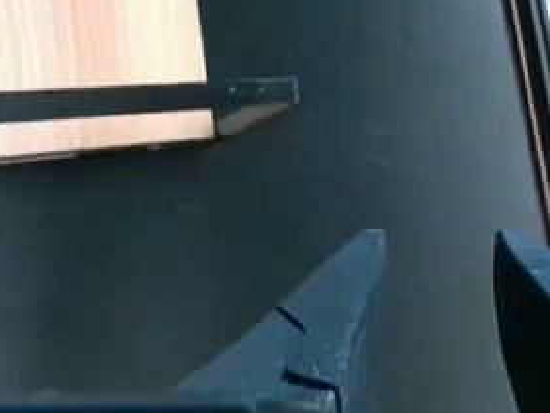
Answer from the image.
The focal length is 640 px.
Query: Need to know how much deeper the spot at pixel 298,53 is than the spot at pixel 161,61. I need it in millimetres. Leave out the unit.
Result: 74
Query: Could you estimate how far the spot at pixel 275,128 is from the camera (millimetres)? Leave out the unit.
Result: 446
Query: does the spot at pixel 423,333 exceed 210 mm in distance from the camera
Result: yep
